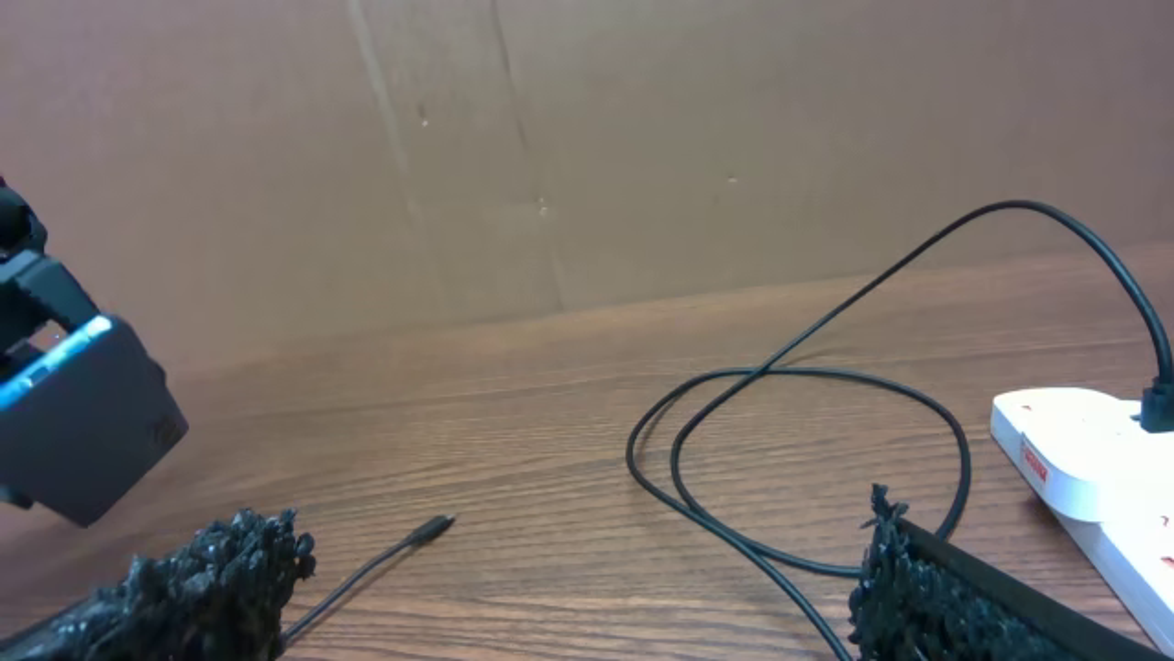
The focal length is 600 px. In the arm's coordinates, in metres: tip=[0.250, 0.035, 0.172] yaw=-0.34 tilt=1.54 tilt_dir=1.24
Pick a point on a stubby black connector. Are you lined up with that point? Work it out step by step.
Stubby black connector: at (1160, 395)
Where the gripper would land if lowered vertically: below the image
Error right in the image ≈ 0.240 m
Error up in the image ≈ 0.157 m
Image right, in the arm's axes = (cos(yaw), sin(yaw)) = (cos(-0.34), sin(-0.34)) = (0.943, -0.333)
Image up, in the arm's axes = (-sin(yaw), cos(yaw)) = (0.333, 0.943)
Move = error right · image right + error up · image up = 0.240 · (0.943, -0.333) + 0.157 · (0.333, 0.943) = (0.279, 0.068) m
Target = tip + move = (0.250, 0.035) + (0.279, 0.068) = (0.529, 0.103) m
Length of the move = √(0.279² + 0.068²) = 0.287 m
Lined up (within 0.02 m)? 0.287 ≥ 0.02, so no
